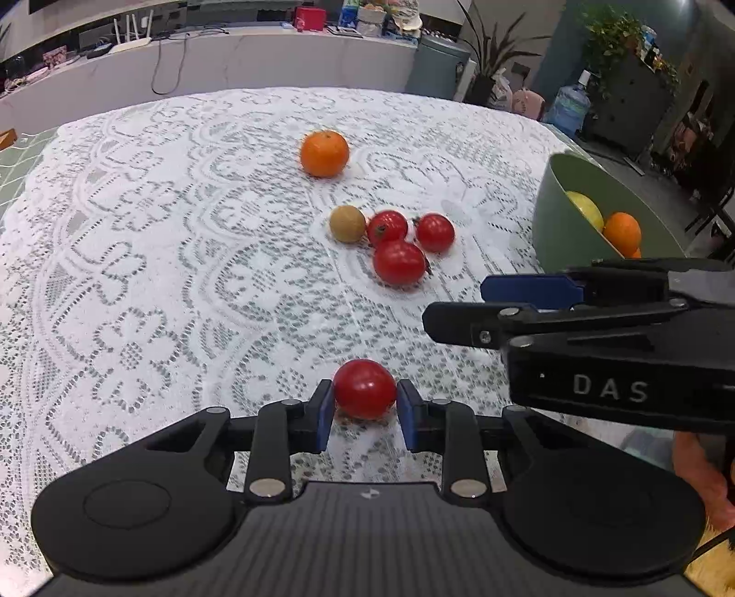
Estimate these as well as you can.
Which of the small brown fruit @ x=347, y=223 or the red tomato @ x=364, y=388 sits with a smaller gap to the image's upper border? the small brown fruit
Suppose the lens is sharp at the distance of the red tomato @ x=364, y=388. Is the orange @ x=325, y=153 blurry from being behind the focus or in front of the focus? behind the focus
